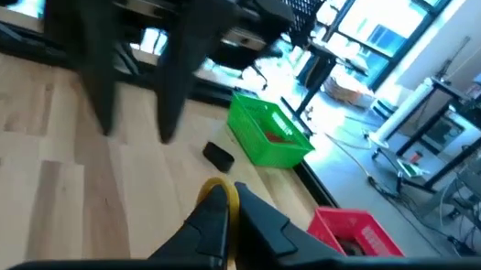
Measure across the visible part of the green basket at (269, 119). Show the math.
Actual size ≈ 16.2 cm
Edge pixels: (233, 98), (293, 166)
Apparent size = √((293 − 233)² + (166 − 98)²) = 91 px
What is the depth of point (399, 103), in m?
4.423
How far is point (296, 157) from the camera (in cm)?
50.9
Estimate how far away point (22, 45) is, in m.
0.448
